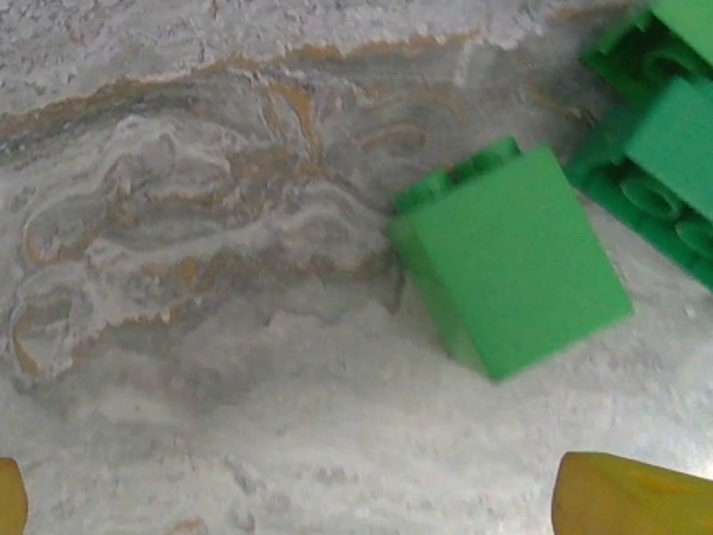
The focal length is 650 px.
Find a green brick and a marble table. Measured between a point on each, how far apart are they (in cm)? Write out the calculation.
Green brick: pixel (509, 256), depth: about 12.7 cm
Marble table: pixel (121, 182), depth: about 16.0 cm
Difference in the image plane: about 8.6 cm
Depth difference = 16.0 - 12.7 = 3.3 cm
Total distance = sqrt(difference in the image plane^2 + depth difference^2) = sqrt(8.6^2 + 3.3^2) = 9.2 cm
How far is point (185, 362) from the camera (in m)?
0.159
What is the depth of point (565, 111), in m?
0.160
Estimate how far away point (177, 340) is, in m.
0.159
